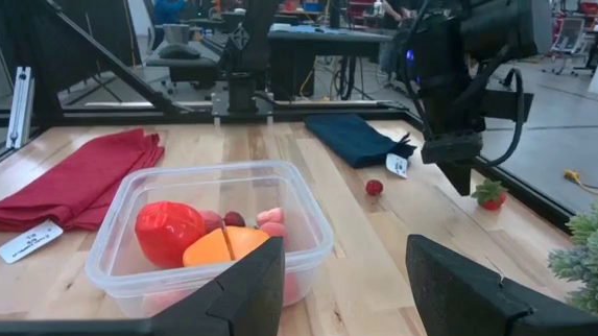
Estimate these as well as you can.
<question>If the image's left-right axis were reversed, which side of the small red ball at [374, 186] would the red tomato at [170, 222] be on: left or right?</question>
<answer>right</answer>
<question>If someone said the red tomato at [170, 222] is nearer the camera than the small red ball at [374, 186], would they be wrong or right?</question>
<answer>right</answer>
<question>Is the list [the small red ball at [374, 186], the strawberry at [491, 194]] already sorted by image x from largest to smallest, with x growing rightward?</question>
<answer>no</answer>
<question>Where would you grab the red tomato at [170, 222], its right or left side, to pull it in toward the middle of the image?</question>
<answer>right</answer>
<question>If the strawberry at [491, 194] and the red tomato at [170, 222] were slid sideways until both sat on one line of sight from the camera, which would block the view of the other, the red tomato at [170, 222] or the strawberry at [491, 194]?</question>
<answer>the red tomato</answer>
